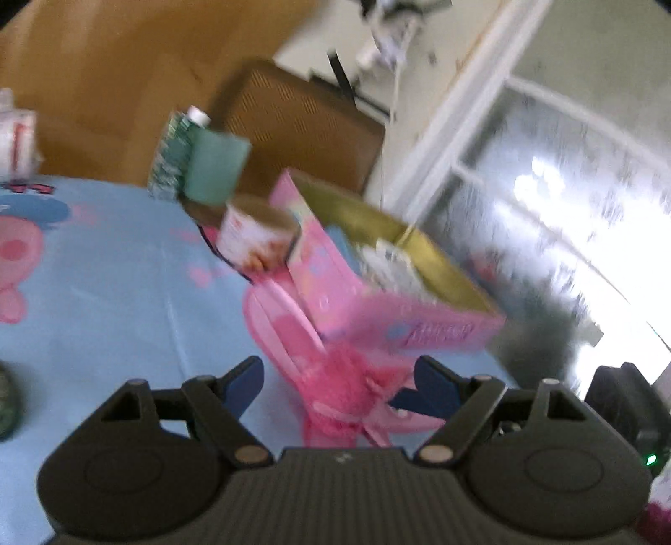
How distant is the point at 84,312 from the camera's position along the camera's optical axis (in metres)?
0.164

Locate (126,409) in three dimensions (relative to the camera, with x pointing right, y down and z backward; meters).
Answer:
(-0.066, 0.037, -0.073)

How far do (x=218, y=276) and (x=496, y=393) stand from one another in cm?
26.4

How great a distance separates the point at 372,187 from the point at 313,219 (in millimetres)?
424

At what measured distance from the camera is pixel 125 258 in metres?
0.234

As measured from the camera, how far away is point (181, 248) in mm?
295

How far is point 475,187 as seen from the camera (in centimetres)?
65.0

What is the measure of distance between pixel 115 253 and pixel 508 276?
67.0cm

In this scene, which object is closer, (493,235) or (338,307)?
(338,307)

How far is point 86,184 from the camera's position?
0.943 feet

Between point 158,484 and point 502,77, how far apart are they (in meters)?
0.877

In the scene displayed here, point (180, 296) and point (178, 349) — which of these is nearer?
point (178, 349)

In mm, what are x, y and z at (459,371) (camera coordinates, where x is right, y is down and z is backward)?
(149, 106, -375)

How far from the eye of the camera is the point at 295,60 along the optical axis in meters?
0.417

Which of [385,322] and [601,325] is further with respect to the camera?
[601,325]

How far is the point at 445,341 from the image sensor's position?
37.1 cm

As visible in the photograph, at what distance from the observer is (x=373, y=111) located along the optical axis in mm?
571

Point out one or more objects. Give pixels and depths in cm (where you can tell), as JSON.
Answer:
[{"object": "tin", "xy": [398, 305], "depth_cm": 29.2}, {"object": "window", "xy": [566, 201]}]
